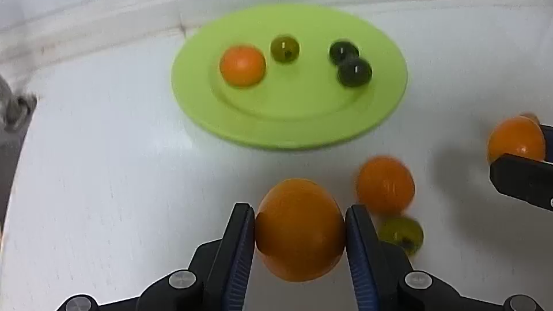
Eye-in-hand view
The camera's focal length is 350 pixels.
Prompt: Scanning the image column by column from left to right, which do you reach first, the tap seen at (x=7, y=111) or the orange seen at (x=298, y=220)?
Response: the tap

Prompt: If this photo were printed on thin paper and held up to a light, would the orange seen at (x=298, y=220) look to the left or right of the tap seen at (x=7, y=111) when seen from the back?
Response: left

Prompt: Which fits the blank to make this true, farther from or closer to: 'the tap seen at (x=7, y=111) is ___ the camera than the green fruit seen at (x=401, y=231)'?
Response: farther from

